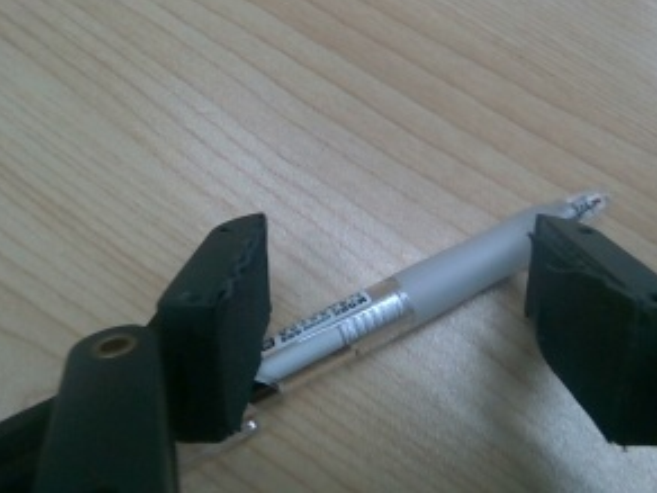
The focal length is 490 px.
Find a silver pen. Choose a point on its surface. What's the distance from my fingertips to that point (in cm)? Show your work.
Where the fingertips would meet: at (395, 250), depth ≈ 11.2 cm
Silver pen: at (421, 291), depth ≈ 10.3 cm
Ahead = object depth − fingertip depth = 10.3 − 11.2 = -0.9 cm
Right of the fingertips ≈ 0.5 cm
Down from the fingertips ≈ 0.8 cm
Straight-line distance = √(ahead² + right² + down²) = √((-0.9)² + 0.5² + 0.8²) = 1.3 cm
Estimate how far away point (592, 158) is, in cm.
12.4
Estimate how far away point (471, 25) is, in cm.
14.2
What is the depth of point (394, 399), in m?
0.100
